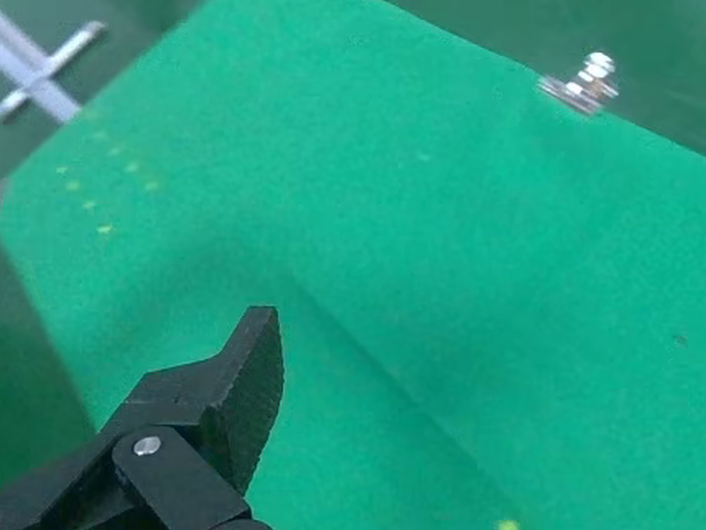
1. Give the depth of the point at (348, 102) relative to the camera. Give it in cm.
About 88.5 centimetres
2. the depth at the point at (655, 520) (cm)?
About 47.5 centimetres
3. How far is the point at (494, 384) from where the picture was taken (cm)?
About 59.8 centimetres
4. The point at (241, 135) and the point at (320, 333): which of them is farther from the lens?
The point at (241, 135)
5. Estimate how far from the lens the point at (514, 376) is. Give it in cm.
About 59.2 centimetres
